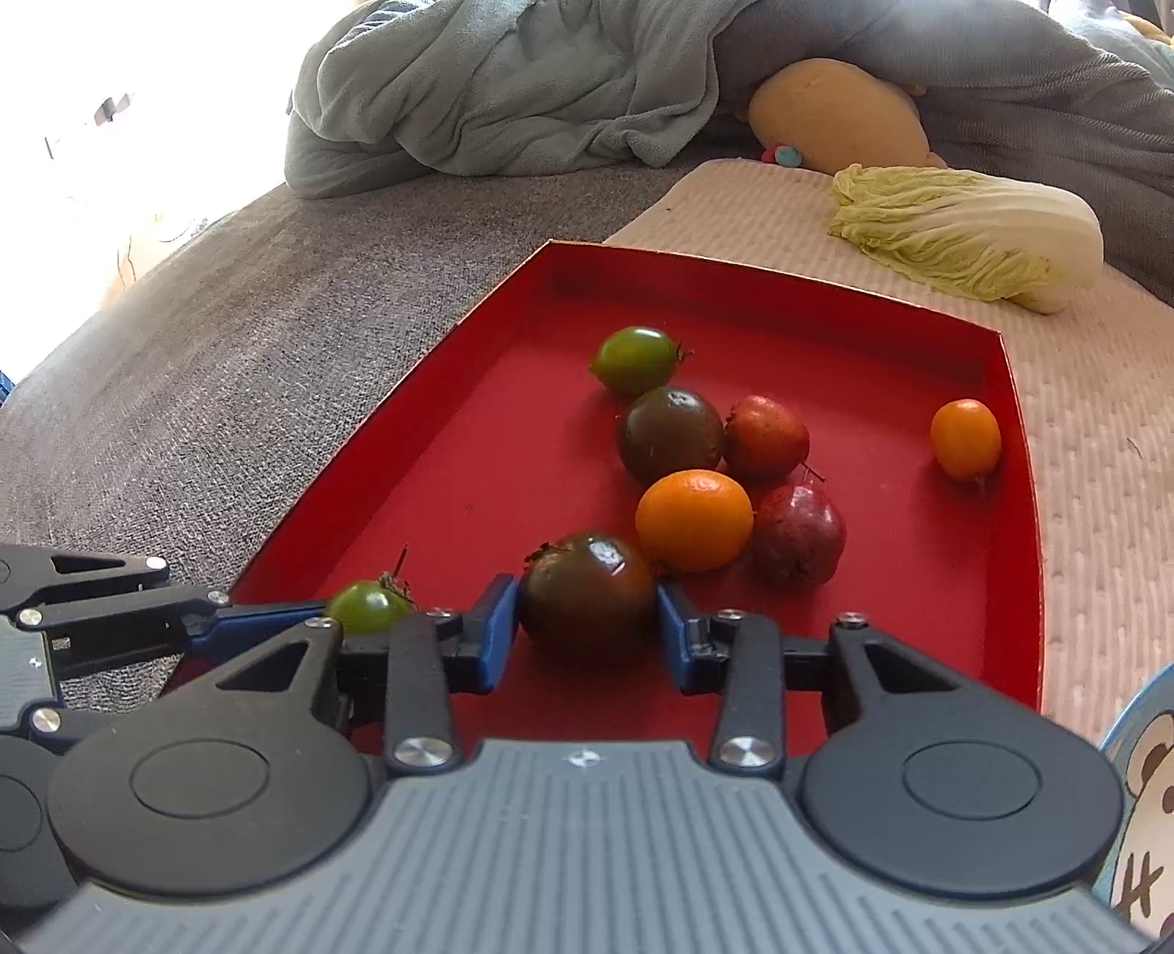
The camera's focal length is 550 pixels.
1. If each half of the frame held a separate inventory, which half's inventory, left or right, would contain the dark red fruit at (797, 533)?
right
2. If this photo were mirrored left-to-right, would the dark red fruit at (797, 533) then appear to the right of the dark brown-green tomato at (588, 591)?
no
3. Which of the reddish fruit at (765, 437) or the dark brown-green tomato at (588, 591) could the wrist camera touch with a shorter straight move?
the dark brown-green tomato
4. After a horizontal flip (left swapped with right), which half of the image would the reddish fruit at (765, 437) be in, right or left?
left
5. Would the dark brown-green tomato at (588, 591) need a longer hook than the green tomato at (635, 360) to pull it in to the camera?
no
